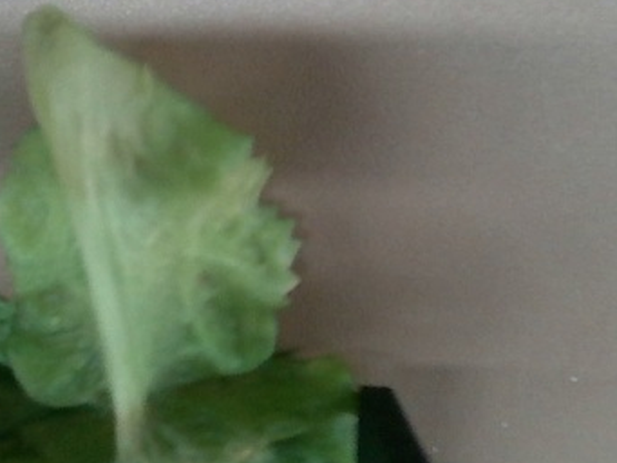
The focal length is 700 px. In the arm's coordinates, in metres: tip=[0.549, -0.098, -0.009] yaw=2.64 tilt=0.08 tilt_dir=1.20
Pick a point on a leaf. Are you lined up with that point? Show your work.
Leaf: at (142, 261)
Spot straight below the gripper: (173, 408)
Offset right in the picture ≈ -0.003 m
Offset up in the picture ≈ 0.049 m
Picture right, in the arm's axes = (cos(yaw), sin(yaw)) = (cos(2.64), sin(2.64)) = (-0.877, 0.481)
Picture up, in the arm's axes = (-sin(yaw), cos(yaw)) = (-0.481, -0.877)
Move = offset right · picture right + offset up · picture up = -0.003 · (-0.877, 0.481) + 0.049 · (-0.481, -0.877) = (-0.021, -0.044) m
Goal = tip + move = (0.549, -0.098) + (-0.021, -0.044) = (0.528, -0.142) m
Length of the move = √((-0.021)² + (-0.044)²) = 0.049 m
Lined up (within 0.02 m)? 0.049 ≥ 0.02, so no
